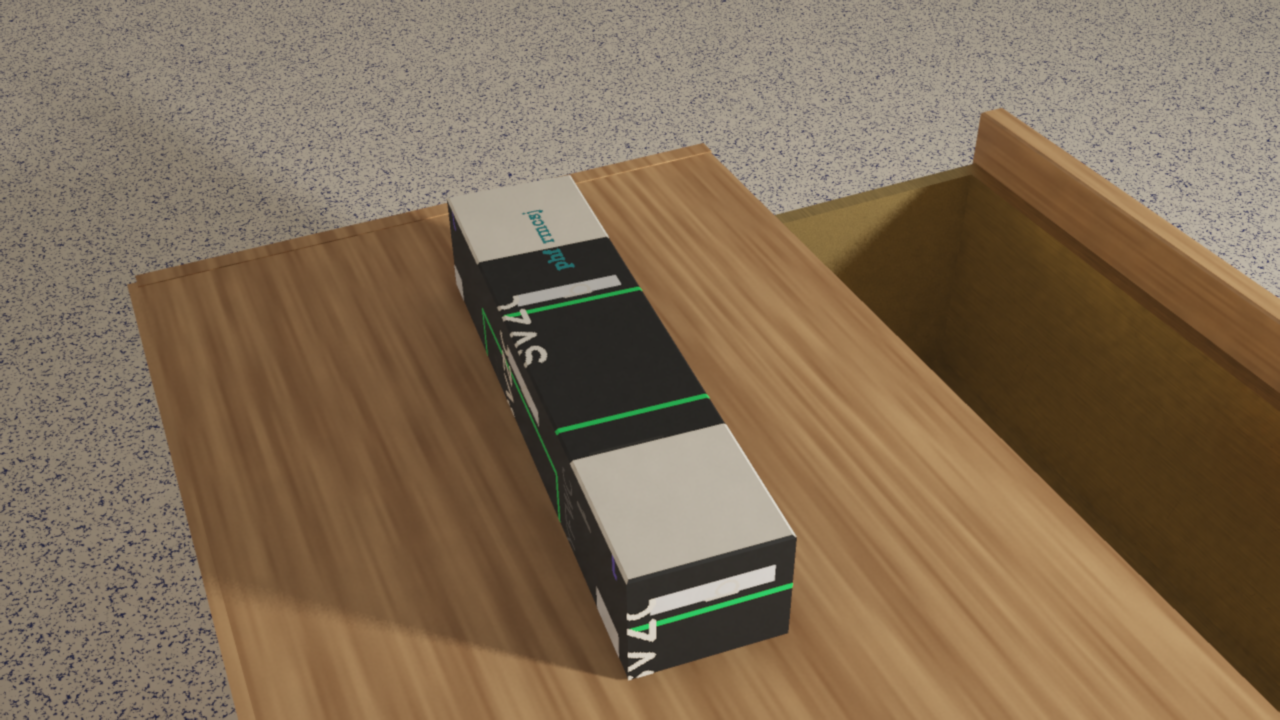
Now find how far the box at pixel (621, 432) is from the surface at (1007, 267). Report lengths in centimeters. 30.7 cm.
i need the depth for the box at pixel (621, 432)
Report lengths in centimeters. 35.9 cm.
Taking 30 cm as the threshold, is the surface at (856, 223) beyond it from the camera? Yes.
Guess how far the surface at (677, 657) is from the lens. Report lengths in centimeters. 34.0 cm.
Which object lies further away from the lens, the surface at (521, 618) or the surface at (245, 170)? The surface at (245, 170).
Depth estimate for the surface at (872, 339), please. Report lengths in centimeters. 45.3 cm.
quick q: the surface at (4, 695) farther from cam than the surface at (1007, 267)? Yes.
